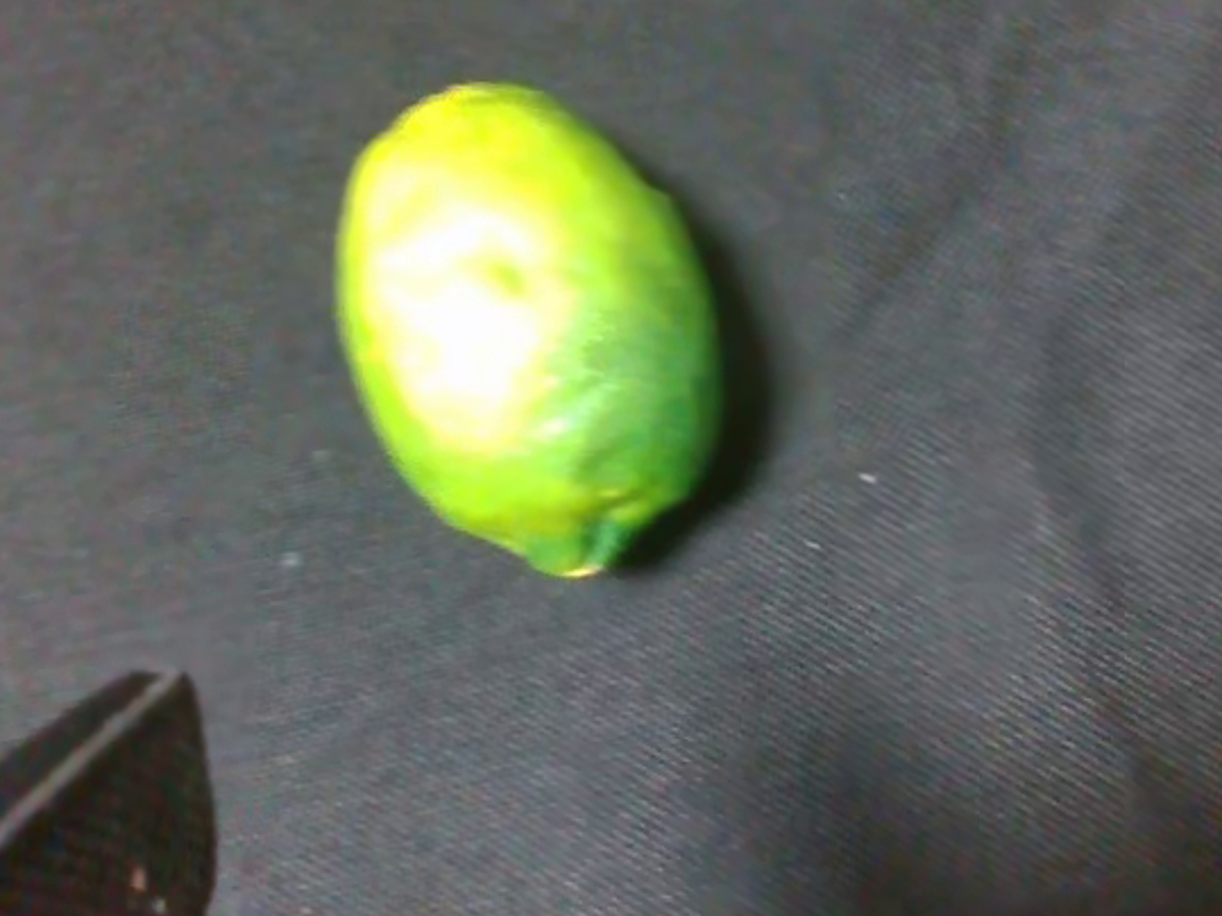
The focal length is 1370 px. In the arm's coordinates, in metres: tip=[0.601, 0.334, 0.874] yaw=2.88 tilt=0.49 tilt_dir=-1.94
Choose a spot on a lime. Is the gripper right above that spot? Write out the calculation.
Lime: at (524, 311)
Spot straight below the gripper: (673, 643)
Error right in the picture ≈ -0.025 m
Error up in the picture ≈ 0.055 m
Picture right, in the arm's axes = (cos(yaw), sin(yaw)) = (cos(2.88), sin(2.88)) = (-0.966, 0.259)
Picture up, in the arm's axes = (-sin(yaw), cos(yaw)) = (-0.259, -0.966)
Move = error right × picture right + error up × picture up = -0.025 × (-0.966, 0.259) + 0.055 × (-0.259, -0.966) = (0.010, -0.060) m
Goal = tip + move = (0.601, 0.334) + (0.010, -0.060) = (0.611, 0.274) m
Length of the move = √(0.010² + (-0.060)²) = 0.061 m
Lined up (within 0.02 m)? 0.061 ≥ 0.02, so no
